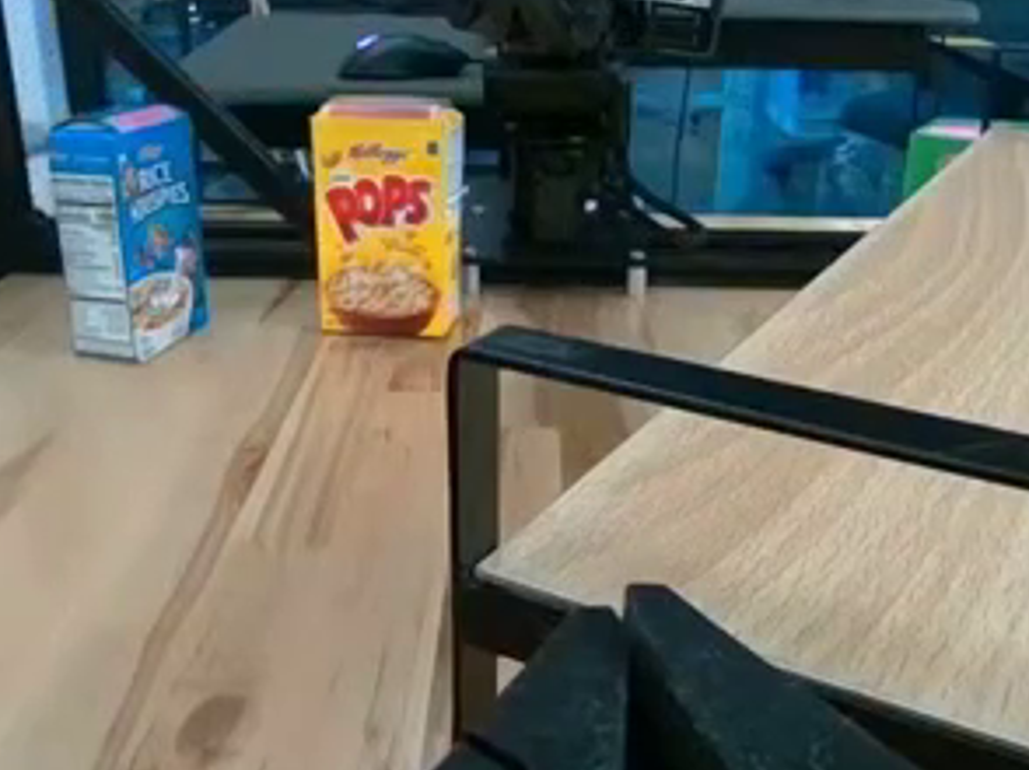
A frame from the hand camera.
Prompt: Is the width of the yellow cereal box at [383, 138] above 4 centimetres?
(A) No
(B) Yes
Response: (B)

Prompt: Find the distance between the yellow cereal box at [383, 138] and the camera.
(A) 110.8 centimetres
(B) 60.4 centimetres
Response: (B)

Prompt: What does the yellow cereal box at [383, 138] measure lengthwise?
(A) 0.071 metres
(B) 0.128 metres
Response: (B)

